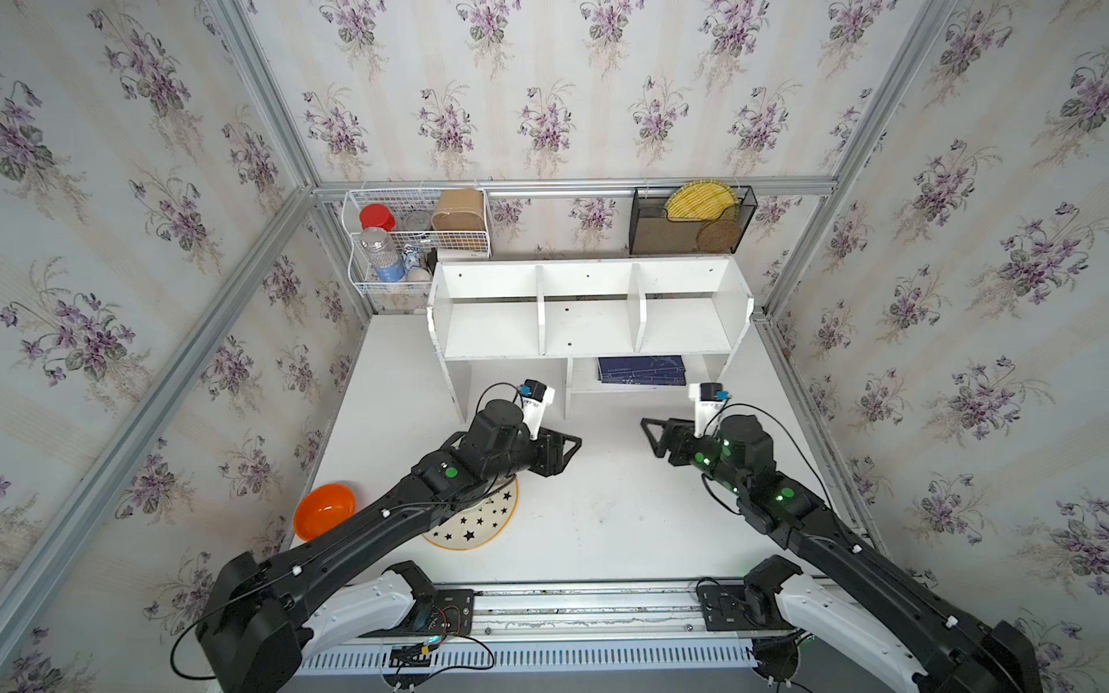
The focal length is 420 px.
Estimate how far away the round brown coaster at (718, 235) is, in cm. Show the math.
Real size: about 10.3 cm
Opposite edges: (696, 235), (740, 235)
Apparent size = 740 - 696 = 44 px
Distance = focal length * real size / apparent size = 420 * 10.3 / 44 = 98.3 cm
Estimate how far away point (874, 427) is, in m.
0.92
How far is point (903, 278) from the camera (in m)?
0.85
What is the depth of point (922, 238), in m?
0.81
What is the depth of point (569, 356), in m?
0.82
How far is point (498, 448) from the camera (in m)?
0.58
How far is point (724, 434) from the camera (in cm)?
59.9
